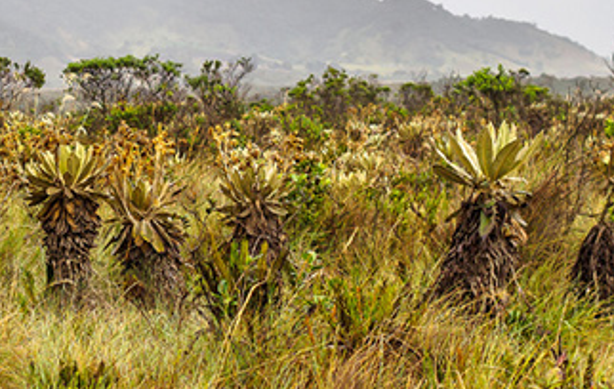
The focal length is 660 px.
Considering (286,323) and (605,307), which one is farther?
(605,307)

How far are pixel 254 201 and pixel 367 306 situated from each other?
50.6 inches

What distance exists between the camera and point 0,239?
16.3 ft

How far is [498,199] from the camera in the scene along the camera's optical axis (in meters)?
3.86

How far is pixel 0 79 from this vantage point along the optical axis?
1306 centimetres

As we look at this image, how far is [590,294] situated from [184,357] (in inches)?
99.1

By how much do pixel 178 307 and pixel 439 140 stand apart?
179cm

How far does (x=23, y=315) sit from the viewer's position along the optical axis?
3.43 meters

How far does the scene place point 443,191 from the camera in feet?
20.0

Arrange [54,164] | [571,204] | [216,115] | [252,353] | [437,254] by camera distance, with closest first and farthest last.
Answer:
[252,353] → [54,164] → [437,254] → [571,204] → [216,115]

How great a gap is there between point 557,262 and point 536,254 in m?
0.16

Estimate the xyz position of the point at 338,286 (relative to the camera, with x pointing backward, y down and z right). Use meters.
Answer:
(-3.30, 0.45, 0.14)

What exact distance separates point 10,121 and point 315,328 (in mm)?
6730

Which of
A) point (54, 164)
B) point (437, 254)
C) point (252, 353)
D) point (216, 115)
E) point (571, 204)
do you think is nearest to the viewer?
point (252, 353)

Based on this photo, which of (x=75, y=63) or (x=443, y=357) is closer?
(x=443, y=357)

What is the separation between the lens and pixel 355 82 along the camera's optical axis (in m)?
18.8

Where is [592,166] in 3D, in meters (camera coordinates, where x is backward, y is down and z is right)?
(-7.56, -0.22, 2.75)

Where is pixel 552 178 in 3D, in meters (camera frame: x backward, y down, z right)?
(-6.04, -0.09, 1.91)

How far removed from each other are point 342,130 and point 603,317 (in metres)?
8.03

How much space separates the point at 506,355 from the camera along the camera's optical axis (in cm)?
323

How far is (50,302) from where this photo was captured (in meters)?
3.68

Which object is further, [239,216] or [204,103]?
[204,103]

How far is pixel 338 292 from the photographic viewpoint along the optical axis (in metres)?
3.26
